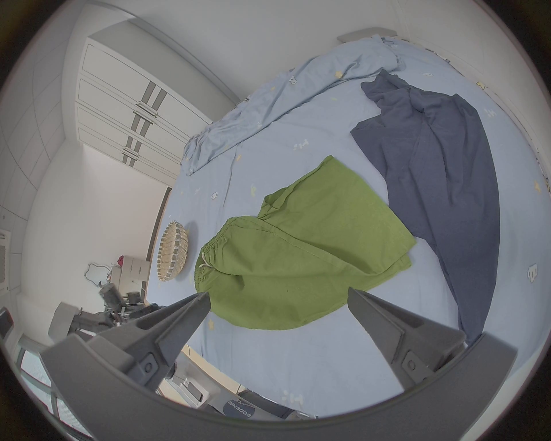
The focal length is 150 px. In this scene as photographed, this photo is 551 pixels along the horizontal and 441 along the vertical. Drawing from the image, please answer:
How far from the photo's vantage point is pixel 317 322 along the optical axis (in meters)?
0.234

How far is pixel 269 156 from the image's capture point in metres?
0.481

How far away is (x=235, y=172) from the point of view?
569 mm

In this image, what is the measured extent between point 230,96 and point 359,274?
6.137 ft

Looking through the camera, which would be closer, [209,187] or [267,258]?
[267,258]

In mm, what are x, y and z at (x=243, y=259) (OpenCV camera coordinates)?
(-75, 92, 347)

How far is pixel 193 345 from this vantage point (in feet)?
1.271

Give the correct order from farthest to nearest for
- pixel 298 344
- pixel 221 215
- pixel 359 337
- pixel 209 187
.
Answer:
pixel 209 187
pixel 221 215
pixel 298 344
pixel 359 337

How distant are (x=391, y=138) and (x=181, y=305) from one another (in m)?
0.406

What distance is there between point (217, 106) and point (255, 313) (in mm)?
1609

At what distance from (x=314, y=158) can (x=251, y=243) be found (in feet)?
0.894

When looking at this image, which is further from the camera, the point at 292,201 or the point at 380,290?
the point at 292,201

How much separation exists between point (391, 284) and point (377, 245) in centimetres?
6.9

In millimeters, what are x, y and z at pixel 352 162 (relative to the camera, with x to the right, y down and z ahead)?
(176, -131, 300)

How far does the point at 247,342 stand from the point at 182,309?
34.2 cm

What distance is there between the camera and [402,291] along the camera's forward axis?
0.577ft

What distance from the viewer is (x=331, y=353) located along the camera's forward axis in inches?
7.80

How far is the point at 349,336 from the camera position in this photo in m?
0.196

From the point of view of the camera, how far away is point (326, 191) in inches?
12.24

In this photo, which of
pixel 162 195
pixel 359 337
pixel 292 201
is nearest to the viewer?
pixel 359 337

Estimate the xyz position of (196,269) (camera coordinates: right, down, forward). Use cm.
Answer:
(-24.1, 15.1, 41.4)

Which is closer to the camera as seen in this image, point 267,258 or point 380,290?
point 380,290

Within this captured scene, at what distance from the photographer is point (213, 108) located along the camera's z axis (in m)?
1.095
